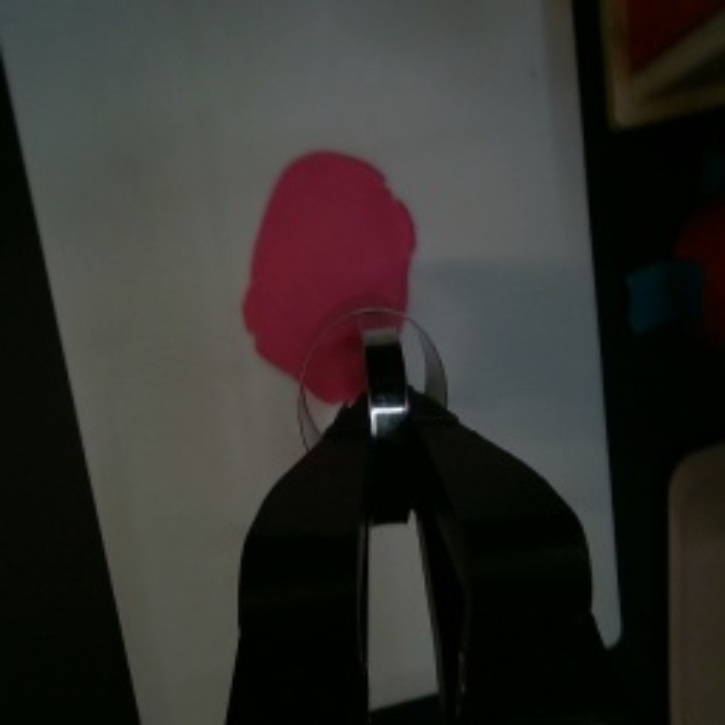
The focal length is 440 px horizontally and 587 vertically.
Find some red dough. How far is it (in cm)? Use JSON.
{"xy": [335, 256], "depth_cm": 22.3}
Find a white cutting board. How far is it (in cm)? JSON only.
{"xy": [171, 426], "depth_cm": 22.4}
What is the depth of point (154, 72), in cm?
20.9
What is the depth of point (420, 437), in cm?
10.7
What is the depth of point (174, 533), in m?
0.229
